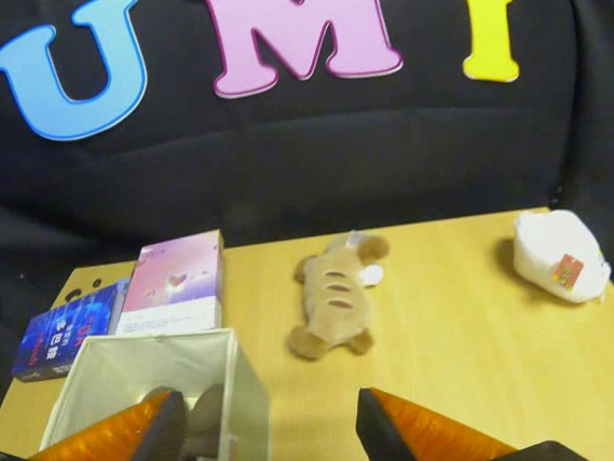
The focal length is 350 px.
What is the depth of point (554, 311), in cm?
43.3
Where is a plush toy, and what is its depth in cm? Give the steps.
Pixel: (337, 297)
Edges: (301, 291), (369, 302)
Size in the image = sqrt((369 - 301)^2 + (302 - 291)^2) = 69 px
Actual size ≈ 10.2 cm
Depth = focal length * actual size / size in the image = 350 * 10.2 / 69 = 51.7 cm
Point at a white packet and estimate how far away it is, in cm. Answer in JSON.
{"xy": [557, 256], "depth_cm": 39.9}
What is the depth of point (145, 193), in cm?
70.3
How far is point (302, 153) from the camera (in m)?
0.655
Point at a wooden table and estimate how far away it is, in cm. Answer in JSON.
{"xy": [490, 375], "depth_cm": 39.1}
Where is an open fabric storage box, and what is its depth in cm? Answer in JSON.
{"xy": [247, 418], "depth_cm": 32.1}
